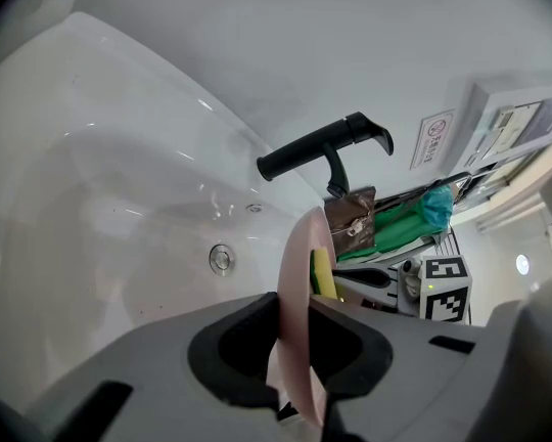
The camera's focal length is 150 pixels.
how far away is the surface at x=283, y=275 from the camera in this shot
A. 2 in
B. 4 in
B. 4 in

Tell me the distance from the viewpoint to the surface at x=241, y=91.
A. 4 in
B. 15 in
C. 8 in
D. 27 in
C. 8 in

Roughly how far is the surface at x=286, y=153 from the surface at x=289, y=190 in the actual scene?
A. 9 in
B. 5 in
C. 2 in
B. 5 in

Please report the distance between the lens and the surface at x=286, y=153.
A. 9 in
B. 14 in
A. 9 in

